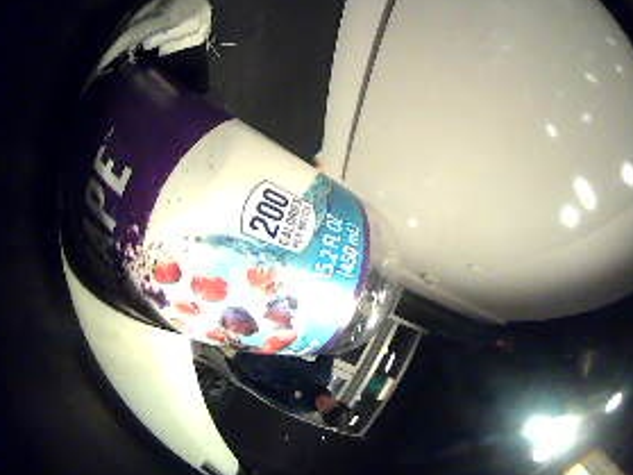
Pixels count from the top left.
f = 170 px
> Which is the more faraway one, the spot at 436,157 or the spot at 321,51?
The more distant is the spot at 436,157.
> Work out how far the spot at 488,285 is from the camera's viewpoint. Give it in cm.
106.1 cm from the camera.
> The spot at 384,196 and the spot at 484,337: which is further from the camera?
I think the spot at 484,337.
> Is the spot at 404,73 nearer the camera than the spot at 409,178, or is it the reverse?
The spot at 404,73 is in front.
